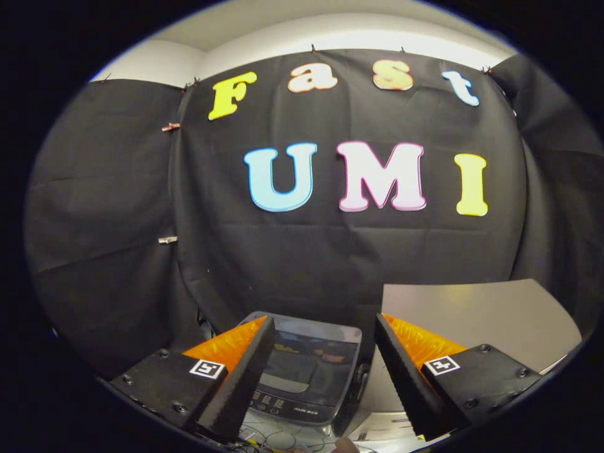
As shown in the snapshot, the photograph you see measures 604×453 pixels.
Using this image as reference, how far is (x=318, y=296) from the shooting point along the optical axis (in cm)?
86.7

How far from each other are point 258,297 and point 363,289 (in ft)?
1.690

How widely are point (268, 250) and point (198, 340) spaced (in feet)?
3.190

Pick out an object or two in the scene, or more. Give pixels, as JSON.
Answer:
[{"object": "grey table", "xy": [484, 314]}, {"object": "washing machine", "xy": [307, 371]}]

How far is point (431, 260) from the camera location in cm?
71.6

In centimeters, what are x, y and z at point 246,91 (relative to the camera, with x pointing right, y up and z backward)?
(-33.1, 85.1, -87.1)

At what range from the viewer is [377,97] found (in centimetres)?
70.8

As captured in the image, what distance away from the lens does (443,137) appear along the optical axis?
2.122ft

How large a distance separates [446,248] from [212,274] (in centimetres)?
115.5

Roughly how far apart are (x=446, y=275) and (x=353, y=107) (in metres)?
0.933

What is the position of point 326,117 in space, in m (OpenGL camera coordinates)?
(0.091, 0.547, -0.782)

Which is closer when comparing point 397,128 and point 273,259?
point 397,128

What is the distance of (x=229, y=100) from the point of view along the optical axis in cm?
90.2

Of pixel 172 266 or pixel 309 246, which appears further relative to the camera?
pixel 172 266

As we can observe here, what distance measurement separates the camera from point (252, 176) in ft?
2.947

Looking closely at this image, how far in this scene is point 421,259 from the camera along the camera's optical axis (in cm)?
72.8

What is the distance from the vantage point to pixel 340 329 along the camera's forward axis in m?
0.459

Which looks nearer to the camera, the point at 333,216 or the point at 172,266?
the point at 333,216
